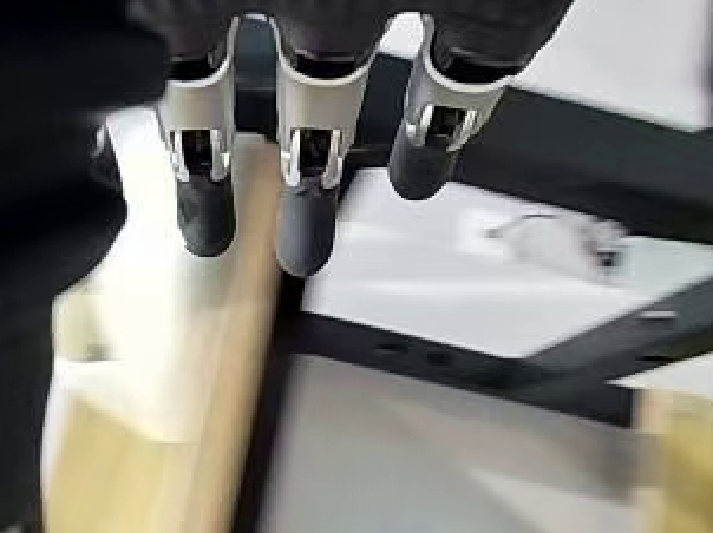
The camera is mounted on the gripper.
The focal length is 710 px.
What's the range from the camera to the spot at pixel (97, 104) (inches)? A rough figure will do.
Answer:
Estimated at 2 in.
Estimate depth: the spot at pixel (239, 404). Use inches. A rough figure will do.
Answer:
Its depth is about 9 in.
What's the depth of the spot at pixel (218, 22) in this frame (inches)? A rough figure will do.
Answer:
That's 3 in.
